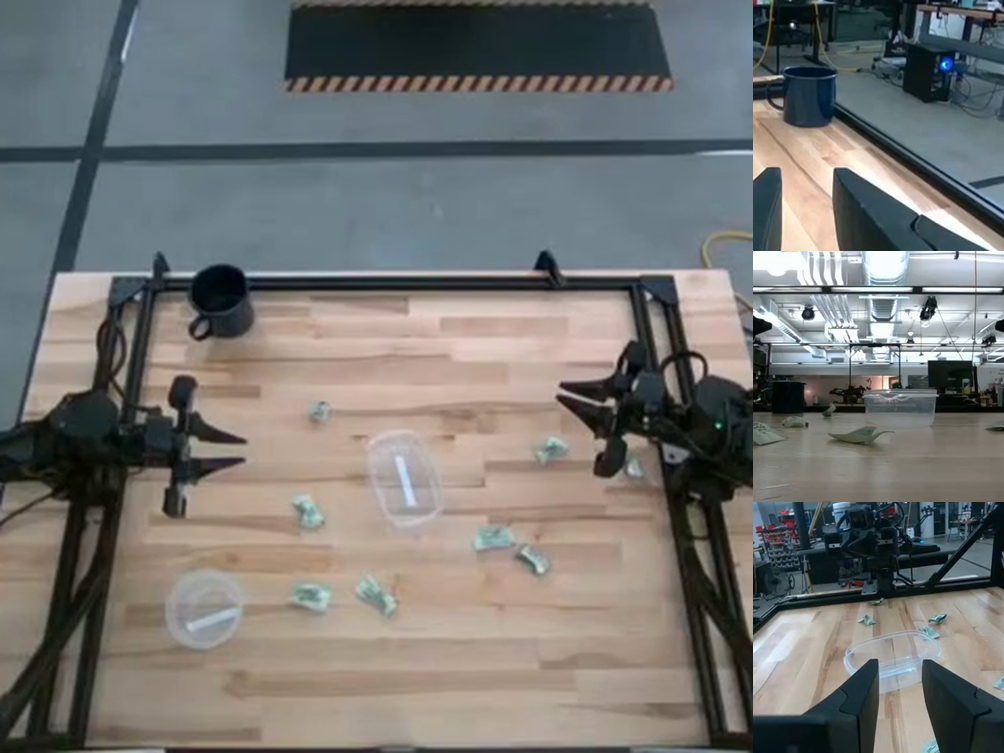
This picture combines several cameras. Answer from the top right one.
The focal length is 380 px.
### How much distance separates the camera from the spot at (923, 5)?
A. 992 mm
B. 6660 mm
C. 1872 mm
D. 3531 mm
D. 3531 mm

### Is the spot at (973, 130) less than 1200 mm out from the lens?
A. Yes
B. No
B. No

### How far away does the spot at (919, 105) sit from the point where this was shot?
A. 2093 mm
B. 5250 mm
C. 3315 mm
C. 3315 mm

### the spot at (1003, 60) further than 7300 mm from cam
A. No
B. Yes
A. No

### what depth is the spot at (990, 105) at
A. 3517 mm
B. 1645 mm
A. 3517 mm

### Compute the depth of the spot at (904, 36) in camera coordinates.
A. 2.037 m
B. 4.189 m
B. 4.189 m

